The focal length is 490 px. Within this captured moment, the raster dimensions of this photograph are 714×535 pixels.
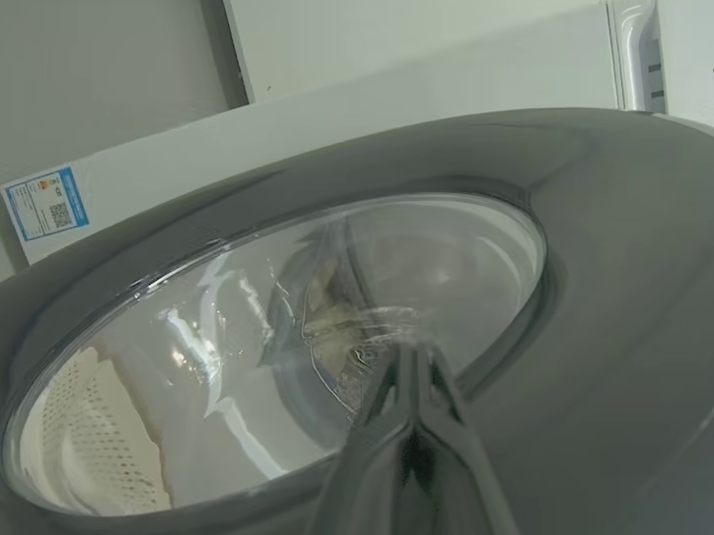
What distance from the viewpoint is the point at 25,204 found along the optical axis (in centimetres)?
54.9

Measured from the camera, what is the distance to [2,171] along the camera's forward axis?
0.693 meters

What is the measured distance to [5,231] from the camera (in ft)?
1.974

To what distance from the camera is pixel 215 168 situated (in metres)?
0.487

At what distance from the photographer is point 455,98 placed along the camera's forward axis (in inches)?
16.37

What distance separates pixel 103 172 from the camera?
1.698ft

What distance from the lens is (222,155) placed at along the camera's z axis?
483 millimetres

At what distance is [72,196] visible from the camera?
53.3 cm
